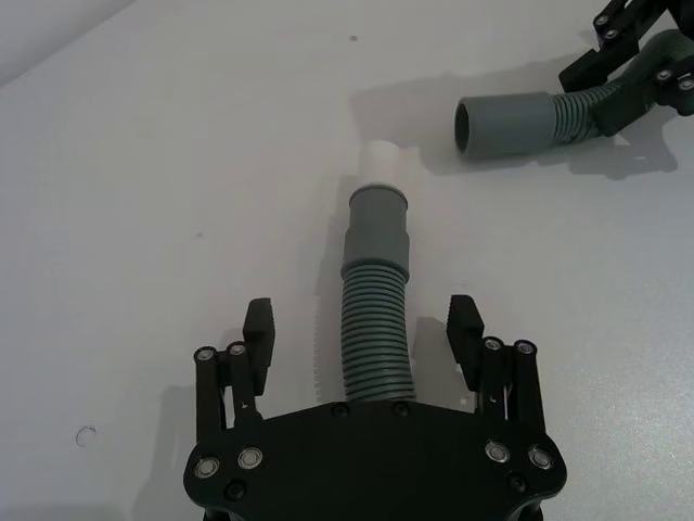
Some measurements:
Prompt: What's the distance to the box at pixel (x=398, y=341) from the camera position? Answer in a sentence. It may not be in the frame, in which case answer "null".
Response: null

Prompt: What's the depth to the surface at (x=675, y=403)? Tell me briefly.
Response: Around 0.136 m.

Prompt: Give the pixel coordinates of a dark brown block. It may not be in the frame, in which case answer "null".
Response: null

